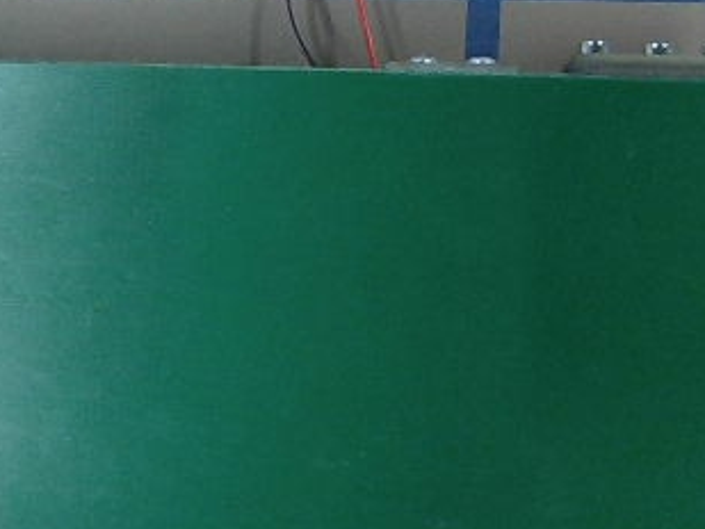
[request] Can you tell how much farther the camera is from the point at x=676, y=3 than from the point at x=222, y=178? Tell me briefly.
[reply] By about 0.064 metres.
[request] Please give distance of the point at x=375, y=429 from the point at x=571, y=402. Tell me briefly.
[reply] Close to 0.046 metres.
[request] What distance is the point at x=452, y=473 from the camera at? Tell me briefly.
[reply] Estimated at 0.261 metres.
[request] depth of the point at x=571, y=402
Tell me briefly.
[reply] About 0.259 metres.
